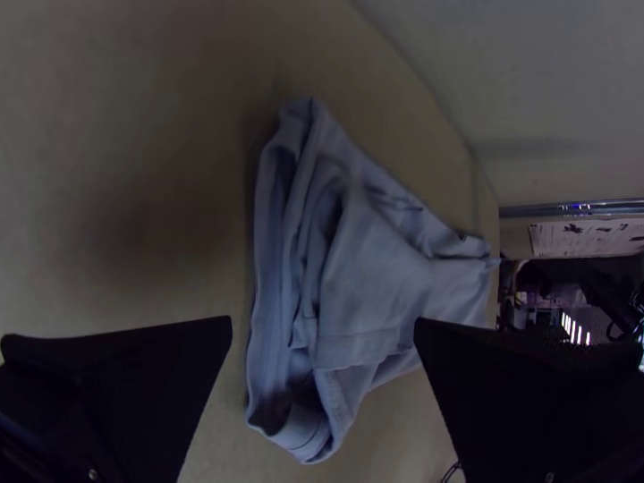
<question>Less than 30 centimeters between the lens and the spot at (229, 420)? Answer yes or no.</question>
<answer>yes</answer>
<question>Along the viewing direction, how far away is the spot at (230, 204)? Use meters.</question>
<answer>0.164</answer>
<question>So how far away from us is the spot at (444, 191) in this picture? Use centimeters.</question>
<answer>44.9</answer>
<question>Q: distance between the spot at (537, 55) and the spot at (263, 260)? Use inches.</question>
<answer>18.1</answer>
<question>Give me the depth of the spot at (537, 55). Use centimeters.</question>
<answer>30.2</answer>
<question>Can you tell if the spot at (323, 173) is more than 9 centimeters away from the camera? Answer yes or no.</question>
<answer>yes</answer>
